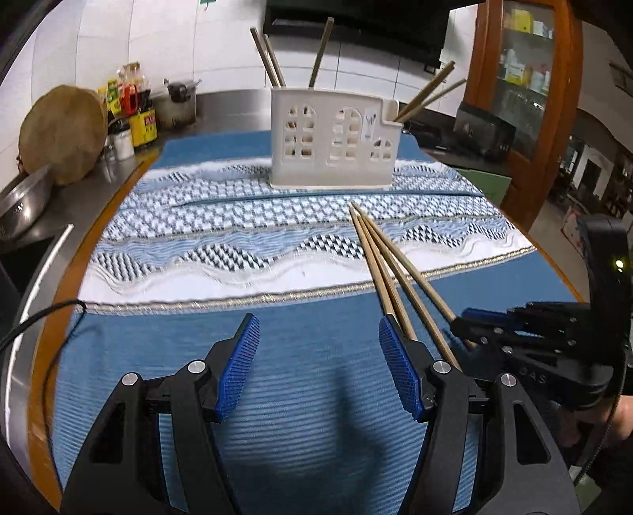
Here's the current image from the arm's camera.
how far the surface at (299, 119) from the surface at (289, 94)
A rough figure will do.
0.04 meters.
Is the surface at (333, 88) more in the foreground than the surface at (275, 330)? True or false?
False.
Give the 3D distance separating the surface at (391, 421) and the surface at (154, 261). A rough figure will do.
0.26 meters.
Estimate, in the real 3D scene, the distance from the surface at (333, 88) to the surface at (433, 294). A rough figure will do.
1.12 meters.
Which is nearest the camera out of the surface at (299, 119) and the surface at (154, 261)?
The surface at (154, 261).
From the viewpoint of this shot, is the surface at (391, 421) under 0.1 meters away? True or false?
False.
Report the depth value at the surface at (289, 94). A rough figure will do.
0.25 meters.
